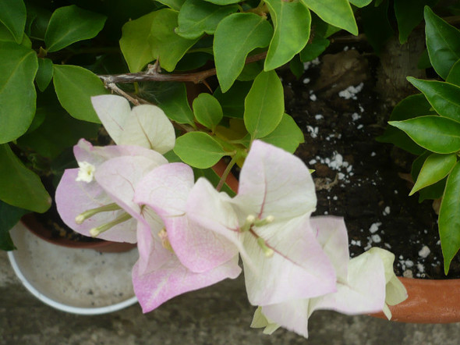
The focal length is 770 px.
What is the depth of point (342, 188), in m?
0.55
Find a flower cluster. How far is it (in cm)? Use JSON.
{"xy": [220, 224], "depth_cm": 32.4}
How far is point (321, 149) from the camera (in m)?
0.55
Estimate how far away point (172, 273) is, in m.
0.35
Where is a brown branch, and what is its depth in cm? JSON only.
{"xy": [168, 77], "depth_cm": 40.8}
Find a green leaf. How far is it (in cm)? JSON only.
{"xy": [458, 209], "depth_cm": 39.6}
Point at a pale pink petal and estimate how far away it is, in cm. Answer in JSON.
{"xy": [171, 275], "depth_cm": 34.8}
